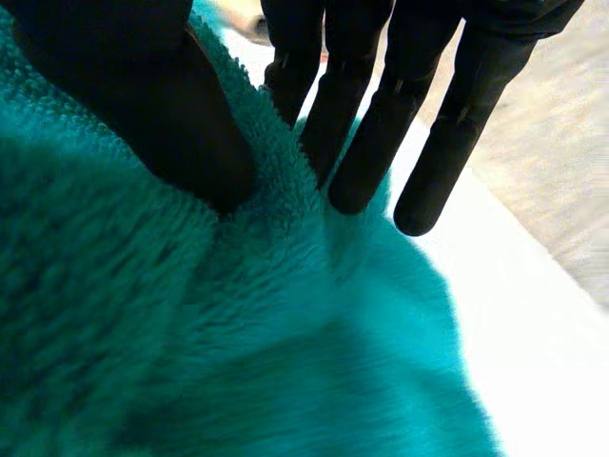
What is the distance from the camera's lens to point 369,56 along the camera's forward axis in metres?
0.142

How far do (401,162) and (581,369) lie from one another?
24.0 centimetres

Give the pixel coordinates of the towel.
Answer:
[239, 333]

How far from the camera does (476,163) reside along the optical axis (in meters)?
0.570

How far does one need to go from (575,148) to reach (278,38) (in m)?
0.489

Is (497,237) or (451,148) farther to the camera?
(497,237)

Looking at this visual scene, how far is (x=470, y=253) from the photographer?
0.312m

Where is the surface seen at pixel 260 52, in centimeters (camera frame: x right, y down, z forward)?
(-4.3, -18.0, 39.0)

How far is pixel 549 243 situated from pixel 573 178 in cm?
8.6

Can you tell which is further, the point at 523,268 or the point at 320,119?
the point at 523,268

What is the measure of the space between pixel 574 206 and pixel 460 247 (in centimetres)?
26.3

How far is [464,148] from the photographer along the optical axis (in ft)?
0.403

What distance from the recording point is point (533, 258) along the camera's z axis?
424 mm

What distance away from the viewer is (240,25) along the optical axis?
390 mm

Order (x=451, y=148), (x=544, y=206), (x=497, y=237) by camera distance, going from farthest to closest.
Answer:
1. (x=544, y=206)
2. (x=497, y=237)
3. (x=451, y=148)

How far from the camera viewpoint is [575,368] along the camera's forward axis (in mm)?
264

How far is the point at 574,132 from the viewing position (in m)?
0.473

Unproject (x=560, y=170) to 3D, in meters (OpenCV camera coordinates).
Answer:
(0.335, -0.070, 0.479)
